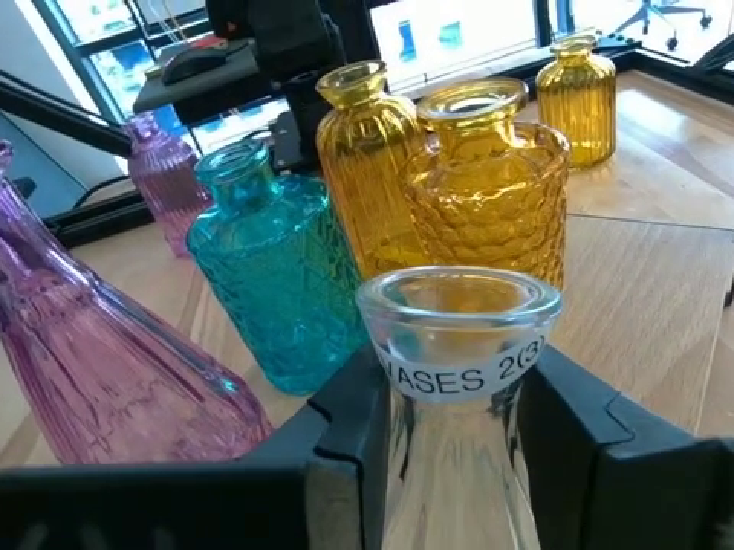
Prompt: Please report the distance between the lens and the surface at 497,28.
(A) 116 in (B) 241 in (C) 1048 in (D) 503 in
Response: A

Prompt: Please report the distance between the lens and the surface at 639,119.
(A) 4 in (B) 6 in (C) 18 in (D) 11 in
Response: C

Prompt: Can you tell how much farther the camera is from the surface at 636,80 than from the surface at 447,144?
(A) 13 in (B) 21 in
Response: A

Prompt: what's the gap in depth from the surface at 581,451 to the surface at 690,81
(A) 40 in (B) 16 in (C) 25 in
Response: B

